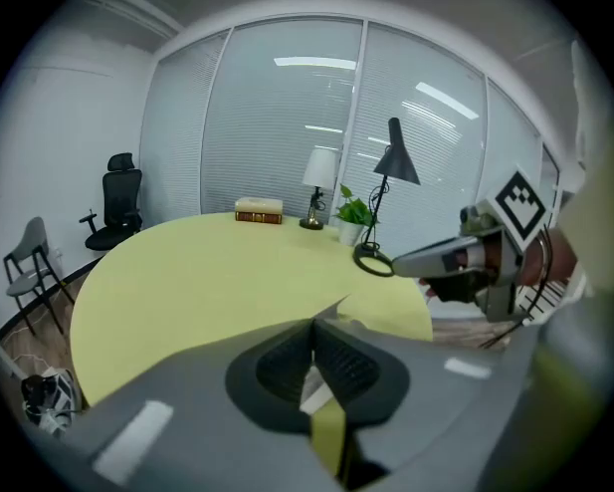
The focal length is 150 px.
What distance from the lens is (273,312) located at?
244 mm

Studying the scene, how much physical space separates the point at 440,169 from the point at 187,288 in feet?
4.579

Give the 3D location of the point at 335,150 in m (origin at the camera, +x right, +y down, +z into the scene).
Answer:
(0.181, -0.599, 0.839)

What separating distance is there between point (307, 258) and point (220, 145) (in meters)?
1.124

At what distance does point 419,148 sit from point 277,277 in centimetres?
114.3

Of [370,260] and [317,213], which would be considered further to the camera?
[317,213]

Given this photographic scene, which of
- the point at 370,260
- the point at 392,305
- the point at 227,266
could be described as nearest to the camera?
the point at 392,305

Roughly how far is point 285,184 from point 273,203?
329 mm

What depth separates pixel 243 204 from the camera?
0.655 m

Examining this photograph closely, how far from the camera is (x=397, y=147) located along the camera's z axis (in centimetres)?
35.1

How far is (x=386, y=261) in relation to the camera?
495mm

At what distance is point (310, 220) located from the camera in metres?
0.763

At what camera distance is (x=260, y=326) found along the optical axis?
8.36 inches

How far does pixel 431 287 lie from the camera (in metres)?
0.161

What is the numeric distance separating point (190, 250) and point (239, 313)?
0.925 ft

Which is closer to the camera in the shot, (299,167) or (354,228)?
(354,228)

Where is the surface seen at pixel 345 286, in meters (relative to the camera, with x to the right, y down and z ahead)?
(0.092, 0.097, 0.345)

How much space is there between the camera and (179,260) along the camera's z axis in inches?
12.51

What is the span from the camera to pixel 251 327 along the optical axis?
20.8 centimetres

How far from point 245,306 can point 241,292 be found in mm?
38

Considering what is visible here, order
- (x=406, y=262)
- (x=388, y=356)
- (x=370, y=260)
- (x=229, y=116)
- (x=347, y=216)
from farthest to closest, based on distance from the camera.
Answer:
(x=229, y=116), (x=347, y=216), (x=370, y=260), (x=406, y=262), (x=388, y=356)

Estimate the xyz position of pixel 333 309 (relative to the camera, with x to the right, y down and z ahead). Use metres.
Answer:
(0.040, 0.095, 0.213)

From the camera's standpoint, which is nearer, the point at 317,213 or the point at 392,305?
the point at 392,305
